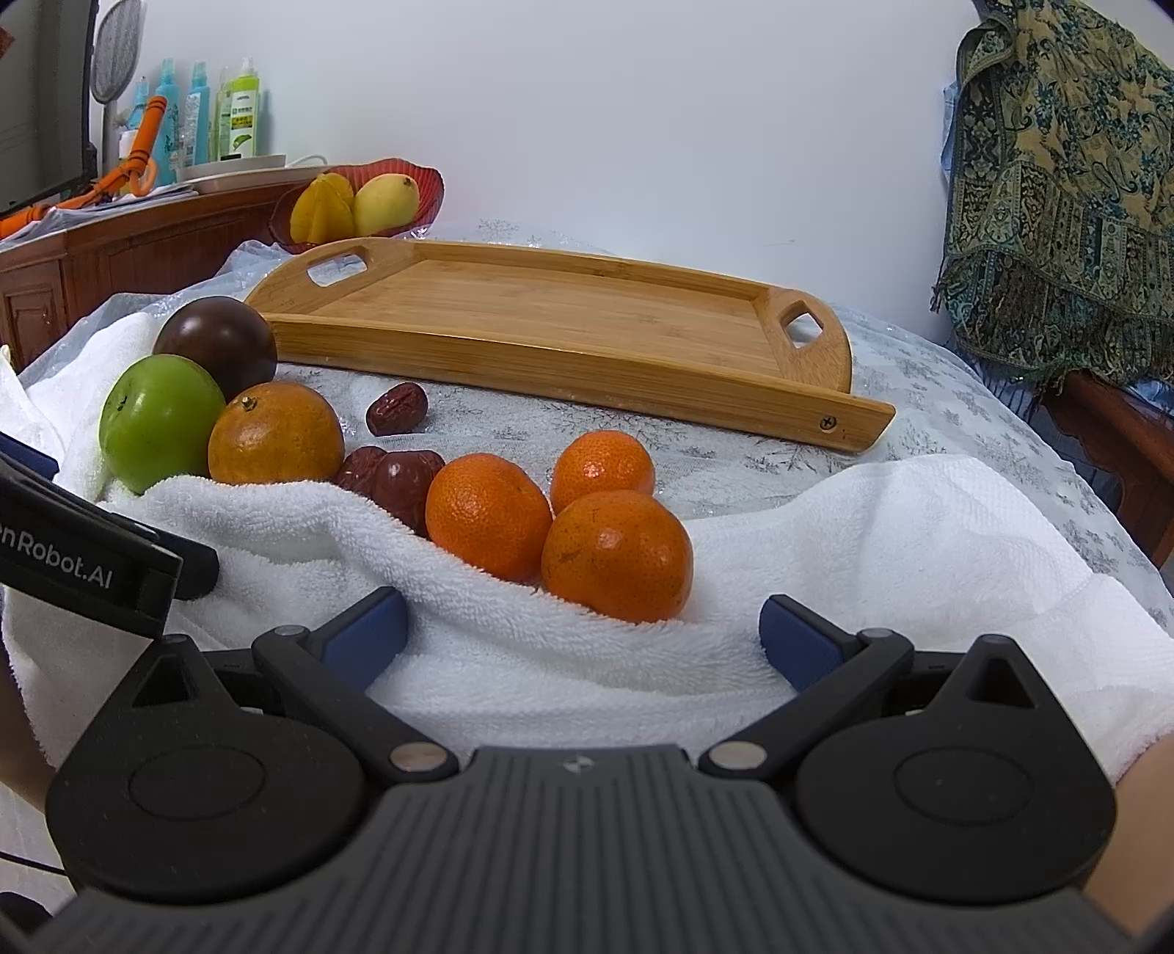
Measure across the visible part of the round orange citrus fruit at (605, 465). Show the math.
Physical size ≈ 3.2 cm
Endpoints: (552, 477), (649, 457)
Apparent size = sqrt((649 - 552)^2 + (477 - 457)^2) = 99 px
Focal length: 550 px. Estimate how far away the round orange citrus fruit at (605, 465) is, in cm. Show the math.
Depth = focal length * physical size / apparent size = 550 * 3.2 / 99 = 17.8 cm
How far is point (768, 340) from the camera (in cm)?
34.9
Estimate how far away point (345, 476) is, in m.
0.179
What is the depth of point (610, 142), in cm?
68.5
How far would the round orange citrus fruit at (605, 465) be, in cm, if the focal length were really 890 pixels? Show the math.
Depth = focal length * physical size / apparent size = 890 * 3.2 / 99 = 28.8 cm
